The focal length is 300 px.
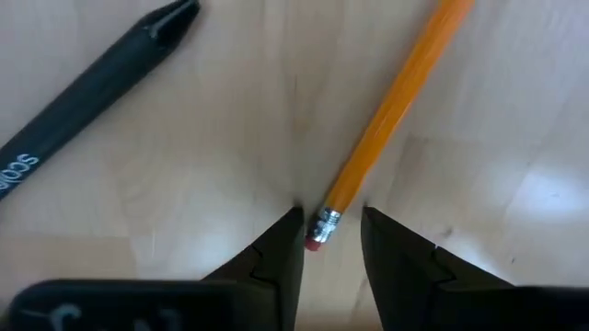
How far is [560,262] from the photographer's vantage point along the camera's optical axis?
5.02 inches

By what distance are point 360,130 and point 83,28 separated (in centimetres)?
7.8

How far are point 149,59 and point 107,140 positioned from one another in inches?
1.20

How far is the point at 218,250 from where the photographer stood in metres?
0.111

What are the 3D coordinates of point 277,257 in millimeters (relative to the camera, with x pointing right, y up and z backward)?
(-4, -20, -67)

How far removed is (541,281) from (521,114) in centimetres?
9.0

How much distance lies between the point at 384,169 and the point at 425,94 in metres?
0.027

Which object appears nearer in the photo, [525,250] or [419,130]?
[419,130]

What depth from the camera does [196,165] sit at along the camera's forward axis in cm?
9.3

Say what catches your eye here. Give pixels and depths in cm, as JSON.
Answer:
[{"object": "black pen", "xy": [92, 83], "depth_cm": 7.4}, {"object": "orange pencil", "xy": [396, 101], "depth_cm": 8.5}]

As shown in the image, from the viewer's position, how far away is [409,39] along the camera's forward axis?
3.10 inches

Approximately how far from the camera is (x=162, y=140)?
0.089 meters

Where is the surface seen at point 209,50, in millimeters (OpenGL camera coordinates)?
(-23, 31, -77)

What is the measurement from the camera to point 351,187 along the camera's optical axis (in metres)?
0.098

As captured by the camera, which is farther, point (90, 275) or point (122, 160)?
point (90, 275)

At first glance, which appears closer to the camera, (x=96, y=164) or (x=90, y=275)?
(x=96, y=164)

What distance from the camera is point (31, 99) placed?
8.1 cm

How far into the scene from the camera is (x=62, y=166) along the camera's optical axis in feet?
0.298
